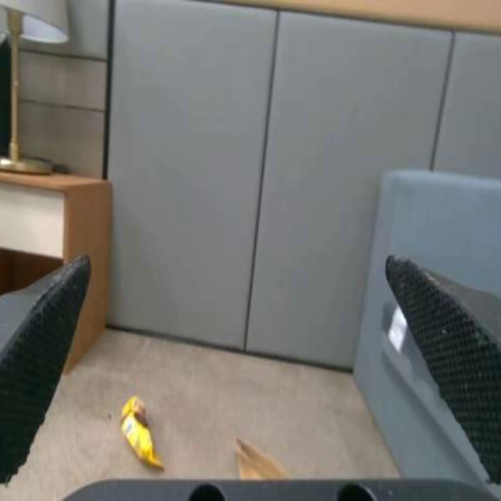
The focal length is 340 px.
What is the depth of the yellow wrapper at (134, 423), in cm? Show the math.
Actual span ≈ 15.8 cm
Edges: (127, 402), (147, 463)
Span in the image = √((147 - 127)² + (463 - 402)²) = 64 px
Distance from the camera = focal length × actual span / span in the image = 340 × 15.8 / 64 = 83.9 cm
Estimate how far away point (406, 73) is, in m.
1.14
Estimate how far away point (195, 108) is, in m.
1.23
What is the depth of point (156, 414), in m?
0.97
